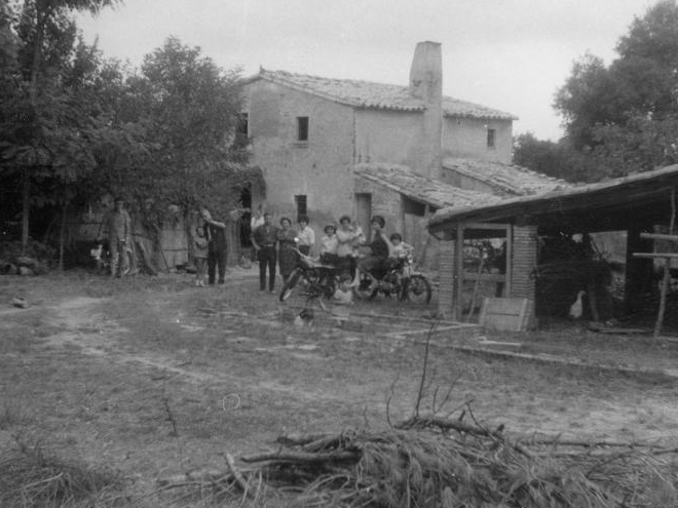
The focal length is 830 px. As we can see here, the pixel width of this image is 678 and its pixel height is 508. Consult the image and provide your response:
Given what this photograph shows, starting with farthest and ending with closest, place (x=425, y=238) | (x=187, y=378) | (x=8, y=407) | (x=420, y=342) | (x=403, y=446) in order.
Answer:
1. (x=425, y=238)
2. (x=420, y=342)
3. (x=187, y=378)
4. (x=8, y=407)
5. (x=403, y=446)

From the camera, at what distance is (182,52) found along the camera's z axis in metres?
24.5

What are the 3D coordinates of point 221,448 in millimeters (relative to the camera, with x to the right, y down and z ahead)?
(-821, 1362, 5790)

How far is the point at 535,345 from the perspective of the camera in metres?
10.8

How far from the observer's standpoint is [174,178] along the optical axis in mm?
21587

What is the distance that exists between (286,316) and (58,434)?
6.94m

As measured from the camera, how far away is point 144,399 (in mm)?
7437

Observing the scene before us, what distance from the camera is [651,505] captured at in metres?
4.39

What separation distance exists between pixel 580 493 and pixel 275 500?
1.63m

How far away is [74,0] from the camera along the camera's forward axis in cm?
1677

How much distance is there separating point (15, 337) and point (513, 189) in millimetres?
19700

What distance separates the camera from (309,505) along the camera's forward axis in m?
4.45

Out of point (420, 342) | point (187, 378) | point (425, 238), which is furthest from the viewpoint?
point (425, 238)

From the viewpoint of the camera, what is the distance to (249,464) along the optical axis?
5025 millimetres

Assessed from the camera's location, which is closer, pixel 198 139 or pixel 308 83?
pixel 198 139

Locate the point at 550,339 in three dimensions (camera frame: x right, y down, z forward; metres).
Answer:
(3.01, 1.22, 11.79)

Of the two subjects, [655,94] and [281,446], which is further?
[655,94]

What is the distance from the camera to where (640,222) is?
15.4m

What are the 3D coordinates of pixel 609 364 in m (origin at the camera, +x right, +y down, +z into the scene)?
(3.05, 1.25, 9.28)

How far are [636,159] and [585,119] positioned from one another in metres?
9.38

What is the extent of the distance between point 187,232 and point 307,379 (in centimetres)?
1668

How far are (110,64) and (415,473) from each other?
1607cm
